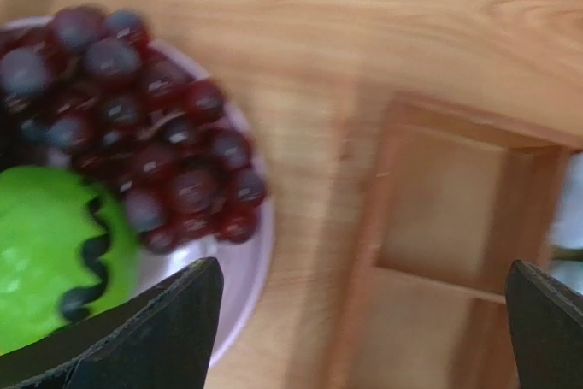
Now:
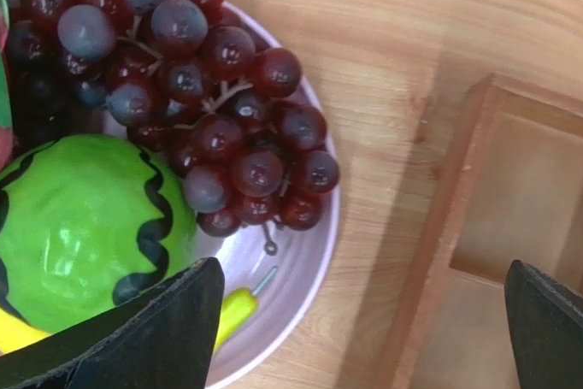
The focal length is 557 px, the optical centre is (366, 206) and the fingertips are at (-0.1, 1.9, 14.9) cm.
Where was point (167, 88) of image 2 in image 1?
[103, 120]
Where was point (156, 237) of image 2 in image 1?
[97, 253]
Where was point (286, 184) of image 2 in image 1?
[220, 201]
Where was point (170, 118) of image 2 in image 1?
[108, 148]
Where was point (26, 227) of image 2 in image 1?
out of view
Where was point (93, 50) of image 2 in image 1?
[32, 88]
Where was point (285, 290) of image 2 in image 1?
[227, 302]
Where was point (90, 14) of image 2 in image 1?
[27, 56]
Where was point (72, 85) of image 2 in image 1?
[15, 124]
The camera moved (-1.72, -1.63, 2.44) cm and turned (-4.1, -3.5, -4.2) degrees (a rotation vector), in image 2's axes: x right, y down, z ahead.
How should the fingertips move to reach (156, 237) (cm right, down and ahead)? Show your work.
Match in image 1: (97, 253)
Lens distortion: small
Without the rotation = (97, 253) rotated by (4.1, 3.5, 4.2) degrees = (137, 194)
Shift in y = 194 − 237 = -43 px
Pixels from centre = 194 − 206 = -12 px
Depth = (focal length × move down − pixels from centre × move ahead) / shift = (557 × (-1.63) − (-12) × 2.44) / (-43) = (-907.91 − (-29.28)) / (-43) = -878.63 / (-43) = 20.4 cm
Right of the camera = (x − centre x) × depth / focal length = (156 − 366) × 20.4 / 557 = -7.7 cm
Down from the camera = (y − centre y) × depth / focal length = (237 − 206) × 20.4 / 557 = 1.1 cm
From the fingertips = (right, down, depth) − fingertips = (-7.7, 1.1, 20.4) − (-0.1, 1.9, 14.9) = (-7.6, -0.8, 5.5) cm
Between the fingers? no
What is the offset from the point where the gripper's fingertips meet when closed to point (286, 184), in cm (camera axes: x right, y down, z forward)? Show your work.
Match in image 1: (220, 201)
Lens distortion: small
Without the rotation = (220, 201) rotated by (4.1, 3.5, 4.2) degrees = (258, 152)
Shift in y = 152 − 184 = -32 px
Pixels from centre = 152 − 206 = -54 px
Depth = (focal length × move down − pixels from centre × move ahead) / shift = (557 × (-1.63) − (-54) × 2.44) / (-32) = (-907.91 − (-131.76)) / (-32) = -776.15 / (-32) = 24.3 cm
Right of the camera = (x − centre x) × depth / focal length = (286 − 366) × 24.3 / 557 = -3.5 cm
Down from the camera = (y − centre y) × depth / focal length = (184 − 206) × 24.3 / 557 = -1.0 cm
From the fingertips = (right, down, depth) − fingertips = (-3.5, -1.0, 24.3) − (-0.1, 1.9, 14.9) = (-3.4, -2.9, 9.4) cm
Between the fingers? no
